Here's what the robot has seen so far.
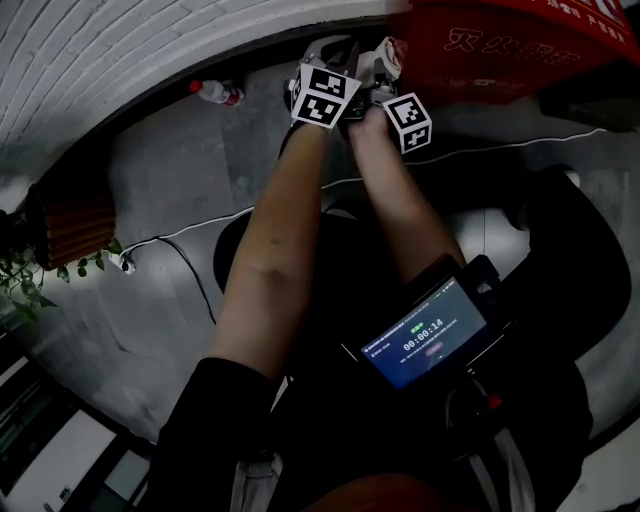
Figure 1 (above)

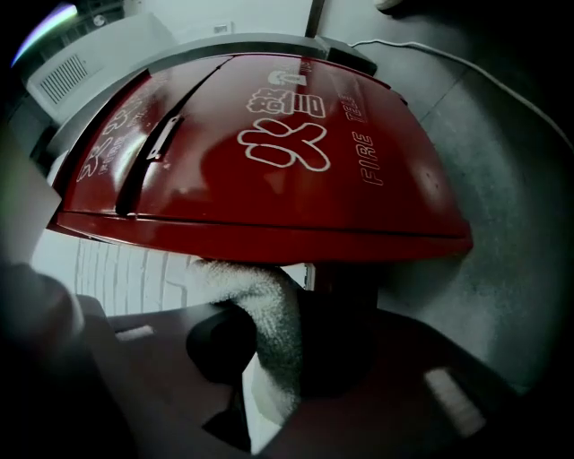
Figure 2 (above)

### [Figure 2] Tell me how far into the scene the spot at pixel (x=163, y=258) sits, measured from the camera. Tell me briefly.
The spot at pixel (x=163, y=258) lies at roughly 25.0 centimetres from the camera.

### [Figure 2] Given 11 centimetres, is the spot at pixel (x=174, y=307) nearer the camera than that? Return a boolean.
false

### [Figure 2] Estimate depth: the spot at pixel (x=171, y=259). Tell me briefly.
The spot at pixel (x=171, y=259) is at a depth of 25.4 centimetres.

